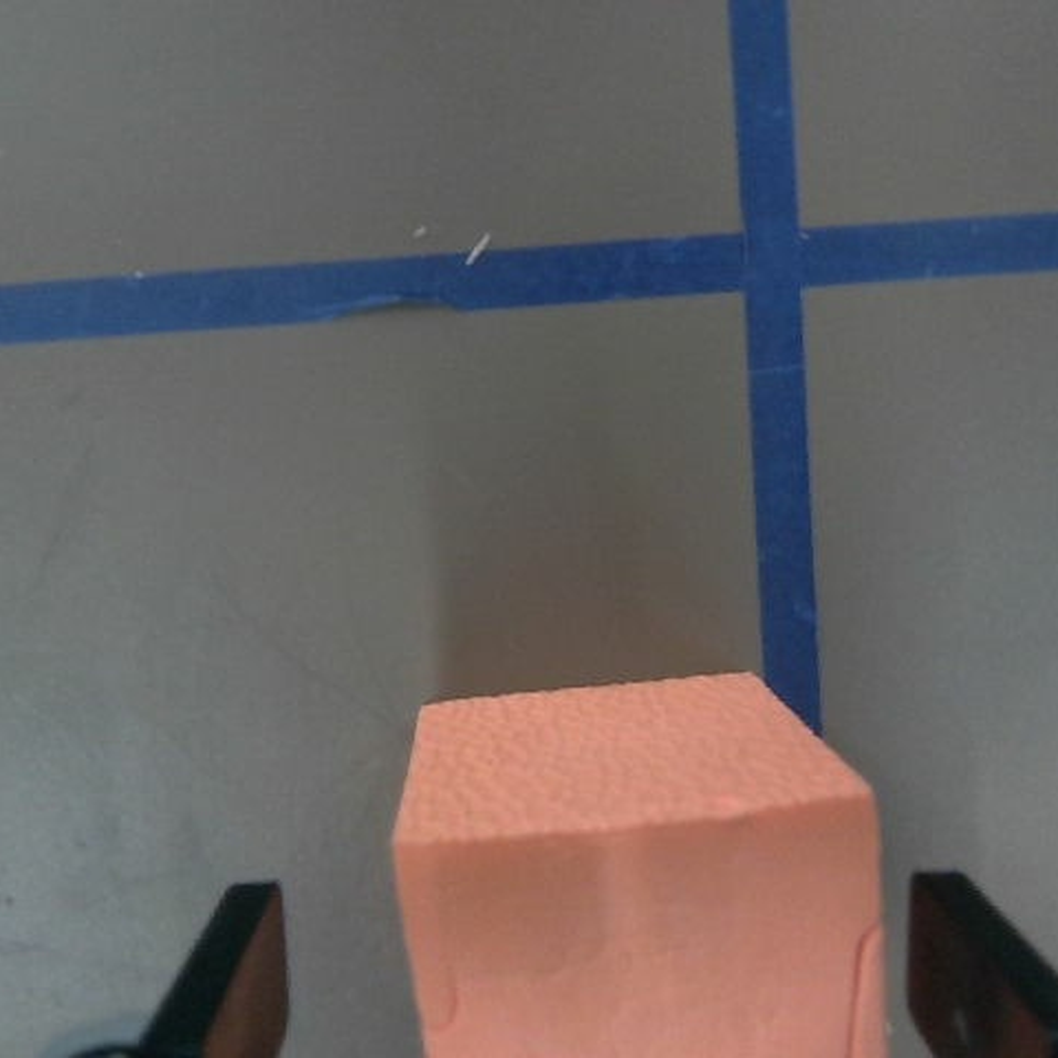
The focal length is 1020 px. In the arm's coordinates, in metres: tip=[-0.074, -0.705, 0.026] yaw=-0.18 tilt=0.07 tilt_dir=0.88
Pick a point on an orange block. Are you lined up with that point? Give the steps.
Orange block: at (638, 871)
Going straight down, the gripper lands at: (589, 900)
Error right in the picture: about 0.003 m
Error up in the picture: about 0.019 m
Picture right, in the arm's axes = (cos(yaw), sin(yaw)) = (cos(-0.18), sin(-0.18)) = (0.984, -0.179)
Picture up, in the arm's axes = (-sin(yaw), cos(yaw)) = (0.179, 0.984)
Move = error right * picture right + error up * picture up = 0.003 * (0.984, -0.179) + 0.019 * (0.179, 0.984) = (0.006, 0.018) m
Goal = tip + move = (-0.074, -0.705) + (0.006, 0.018) = (-0.068, -0.687) m
Length of the move = sqrt(0.006^2 + 0.018^2) = 0.019 m
Lined up (within 0.02 m)? 0.019 < 0.02, so yes
